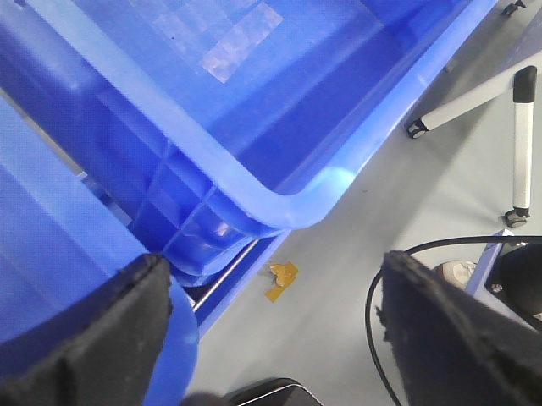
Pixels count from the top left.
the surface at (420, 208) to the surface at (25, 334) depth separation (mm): 1241
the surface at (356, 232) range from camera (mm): 1189
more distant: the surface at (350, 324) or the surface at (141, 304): surface at (350, 324)
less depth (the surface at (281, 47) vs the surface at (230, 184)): surface at (230, 184)
